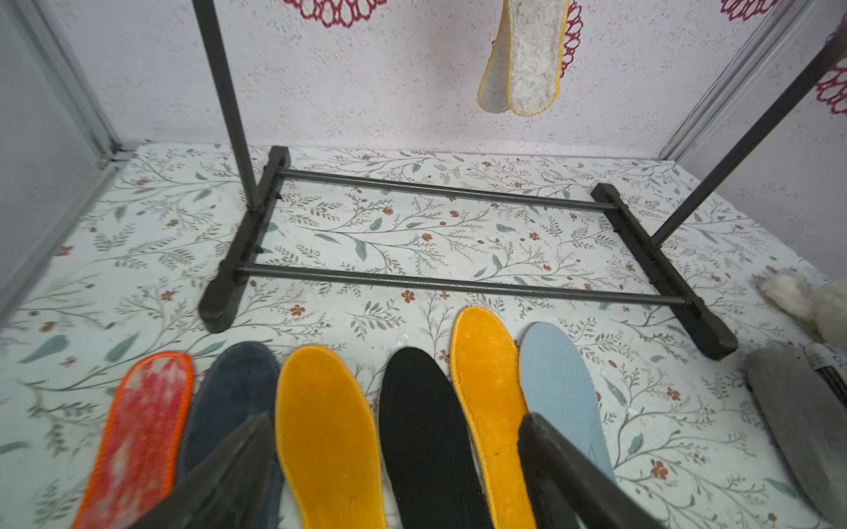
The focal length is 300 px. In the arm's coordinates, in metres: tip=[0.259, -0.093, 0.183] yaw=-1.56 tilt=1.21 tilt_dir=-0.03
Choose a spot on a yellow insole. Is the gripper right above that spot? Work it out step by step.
Yellow insole: pixel (327, 445)
Spot straight below the gripper: (377, 497)
Error right in the picture ≈ -0.042 m
Error up in the picture ≈ 0.031 m
Picture right, in the arm's axes = (cos(yaw), sin(yaw)) = (cos(-1.56), sin(-1.56)) = (0.011, -1.000)
Picture up, in the arm's axes = (-sin(yaw), cos(yaw)) = (1.000, 0.011)
Move = error right × picture right + error up × picture up = -0.042 × (0.011, -1.000) + 0.031 × (1.000, 0.011) = (0.031, 0.042) m
Target = tip + move = (0.259, -0.093) + (0.031, 0.042) = (0.290, -0.051) m
Distance to move = √(0.031² + 0.042²) = 0.052 m
Lined up (within 0.02 m)? 0.052 ≥ 0.02, so no
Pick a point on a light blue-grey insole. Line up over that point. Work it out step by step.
Light blue-grey insole: pixel (557, 384)
Spot straight below the gripper: (377, 497)
Error right in the picture ≈ 0.175 m
Error up in the picture ≈ 0.086 m
Picture right, in the arm's axes = (cos(yaw), sin(yaw)) = (cos(-1.56), sin(-1.56)) = (0.011, -1.000)
Picture up, in the arm's axes = (-sin(yaw), cos(yaw)) = (1.000, 0.011)
Move = error right × picture right + error up × picture up = 0.175 × (0.011, -1.000) + 0.086 × (1.000, 0.011) = (0.088, -0.174) m
Target = tip + move = (0.259, -0.093) + (0.088, -0.174) = (0.347, -0.267) m
Distance to move = √(0.088² + (-0.174)²) = 0.195 m
Lined up to begin with (within 0.02 m)? 0.195 ≥ 0.02, so no
